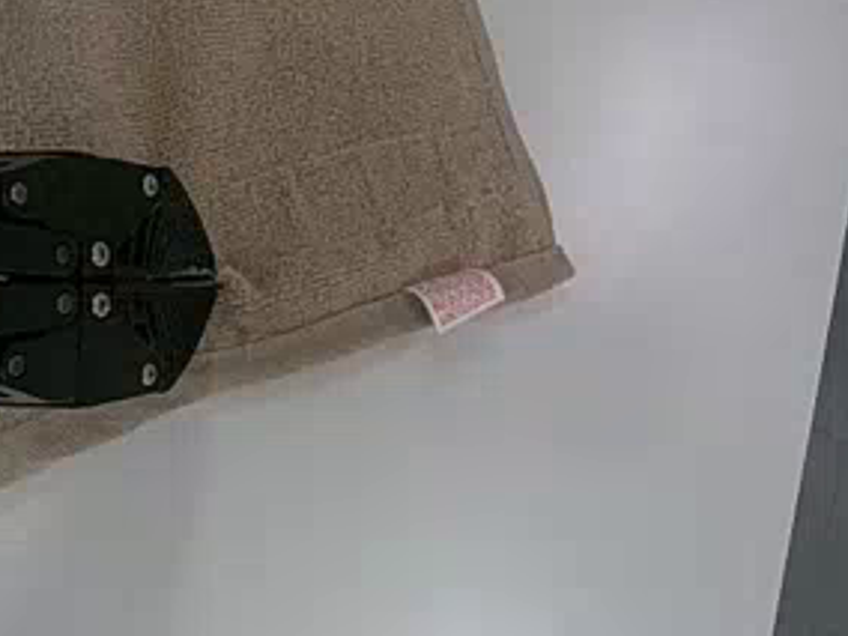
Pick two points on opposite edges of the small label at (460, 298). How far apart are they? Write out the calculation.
True size ≈ 1.8 cm
Endpoints: (449, 275), (470, 318)
Size in pixels = √((470 - 449)² + (318 - 275)²) = 48 px
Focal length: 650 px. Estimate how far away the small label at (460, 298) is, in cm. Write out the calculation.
Depth = focal length × true size / size in pixels = 650 × 1.8 / 48 = 24.4 cm
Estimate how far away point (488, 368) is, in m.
0.250
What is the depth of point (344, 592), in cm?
21.8
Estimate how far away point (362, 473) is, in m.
0.226
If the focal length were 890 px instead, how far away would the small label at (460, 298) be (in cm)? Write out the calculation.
Depth = focal length × true size / size in pixels = 890 × 1.8 / 48 = 33.4 cm
